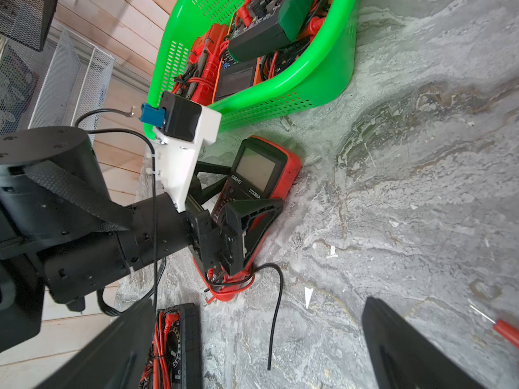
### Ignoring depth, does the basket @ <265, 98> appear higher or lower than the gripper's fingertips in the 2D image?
higher

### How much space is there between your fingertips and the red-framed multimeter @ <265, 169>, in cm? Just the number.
17.5

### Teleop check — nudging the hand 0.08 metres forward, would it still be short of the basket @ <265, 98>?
yes

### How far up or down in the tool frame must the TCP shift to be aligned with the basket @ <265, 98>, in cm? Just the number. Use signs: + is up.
6.2

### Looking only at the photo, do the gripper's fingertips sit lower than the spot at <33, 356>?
no

